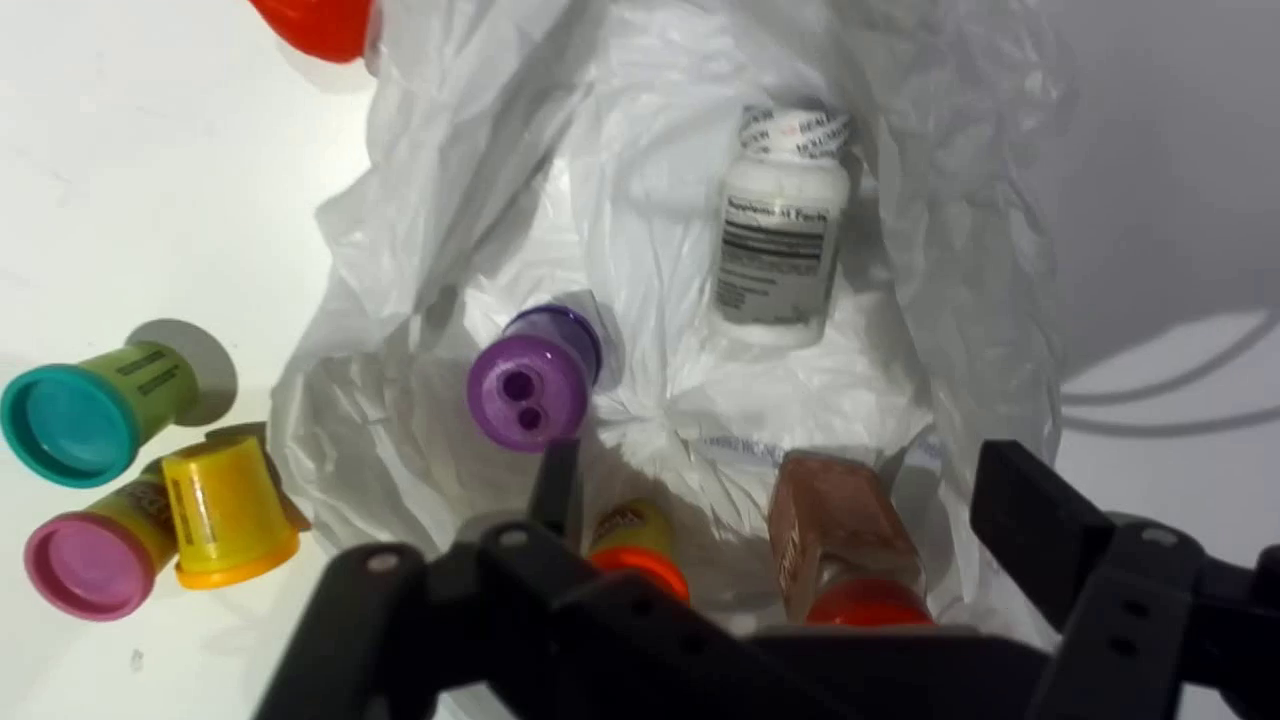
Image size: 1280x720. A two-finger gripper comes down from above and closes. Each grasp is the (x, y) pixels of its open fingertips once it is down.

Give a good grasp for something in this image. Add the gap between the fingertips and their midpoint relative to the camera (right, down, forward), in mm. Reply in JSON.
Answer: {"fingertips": [[468, 327], [611, 411]], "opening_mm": 66, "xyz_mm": [-42, 2, 296]}

